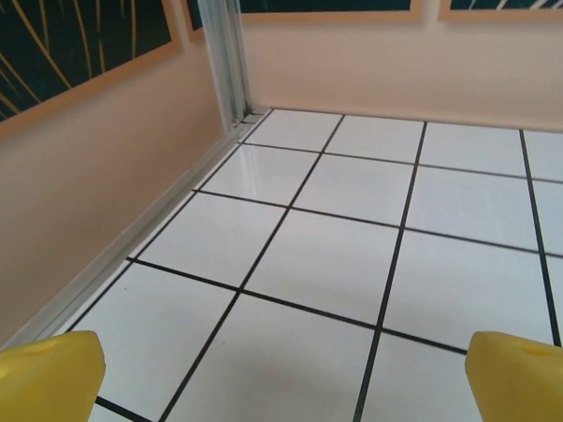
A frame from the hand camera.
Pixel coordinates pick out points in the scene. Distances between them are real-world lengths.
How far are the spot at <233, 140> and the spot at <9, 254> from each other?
265 millimeters
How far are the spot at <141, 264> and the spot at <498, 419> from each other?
273 millimeters
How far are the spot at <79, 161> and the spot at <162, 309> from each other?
166 millimeters
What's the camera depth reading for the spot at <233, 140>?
464 millimeters
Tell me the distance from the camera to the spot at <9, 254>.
281 millimeters
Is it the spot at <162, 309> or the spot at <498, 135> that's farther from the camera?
the spot at <498, 135>
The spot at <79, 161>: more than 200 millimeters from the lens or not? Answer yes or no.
yes
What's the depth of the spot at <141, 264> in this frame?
300 millimeters
